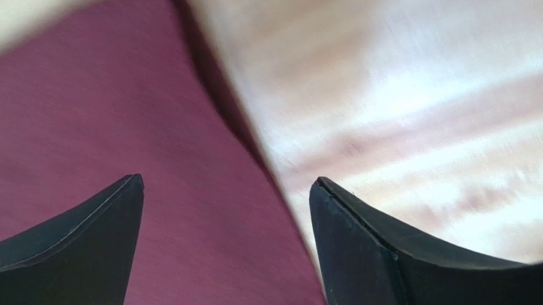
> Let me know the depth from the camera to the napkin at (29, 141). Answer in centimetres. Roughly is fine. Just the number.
24
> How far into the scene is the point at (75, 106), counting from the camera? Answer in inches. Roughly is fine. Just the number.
9
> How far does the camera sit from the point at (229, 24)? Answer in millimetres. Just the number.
188
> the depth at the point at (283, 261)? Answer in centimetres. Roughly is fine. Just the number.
26
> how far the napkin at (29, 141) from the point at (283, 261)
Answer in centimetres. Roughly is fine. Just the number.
19
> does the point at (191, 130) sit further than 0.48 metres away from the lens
No
